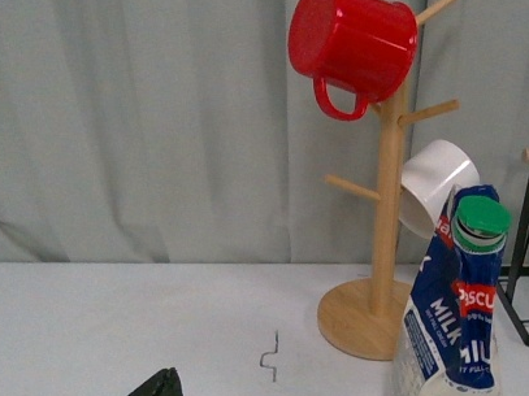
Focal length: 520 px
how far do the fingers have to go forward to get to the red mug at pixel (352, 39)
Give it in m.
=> 0.298 m
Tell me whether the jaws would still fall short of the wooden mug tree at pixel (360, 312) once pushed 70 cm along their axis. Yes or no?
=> no
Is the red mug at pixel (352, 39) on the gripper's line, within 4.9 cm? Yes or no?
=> yes
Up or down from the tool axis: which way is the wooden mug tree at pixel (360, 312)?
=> down
